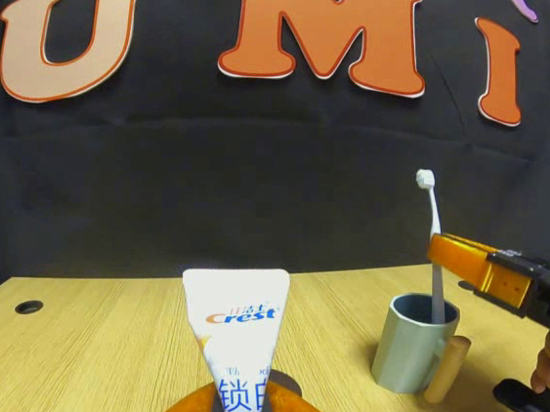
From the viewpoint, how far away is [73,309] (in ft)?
1.331

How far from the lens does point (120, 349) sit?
0.326m

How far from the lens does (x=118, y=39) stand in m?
0.399

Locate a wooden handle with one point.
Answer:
(444,369)

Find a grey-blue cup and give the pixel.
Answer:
(405, 349)

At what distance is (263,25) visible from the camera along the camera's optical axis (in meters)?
0.442

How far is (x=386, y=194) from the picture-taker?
59.8 cm

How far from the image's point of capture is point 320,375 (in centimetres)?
31.1

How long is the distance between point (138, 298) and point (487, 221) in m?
0.843

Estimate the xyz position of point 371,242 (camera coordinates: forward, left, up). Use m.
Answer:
(0.628, -0.204, -0.082)

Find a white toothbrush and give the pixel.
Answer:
(433, 231)

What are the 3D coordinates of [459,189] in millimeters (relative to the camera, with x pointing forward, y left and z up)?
(638, -429, 58)

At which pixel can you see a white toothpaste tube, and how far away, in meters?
(238,318), 0.106 meters

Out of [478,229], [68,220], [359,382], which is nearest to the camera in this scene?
[359,382]

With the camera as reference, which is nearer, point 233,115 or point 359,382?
point 359,382

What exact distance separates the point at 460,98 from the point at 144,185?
0.676 metres

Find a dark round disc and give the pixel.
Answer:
(286, 378)

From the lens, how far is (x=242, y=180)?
1.744 ft

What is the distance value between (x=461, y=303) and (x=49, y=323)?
2.356ft

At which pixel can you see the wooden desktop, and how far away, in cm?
(26,396), 19.8 cm

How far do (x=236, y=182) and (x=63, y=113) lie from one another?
1.098 ft

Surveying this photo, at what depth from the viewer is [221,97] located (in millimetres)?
476

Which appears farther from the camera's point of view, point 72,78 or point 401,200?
point 401,200
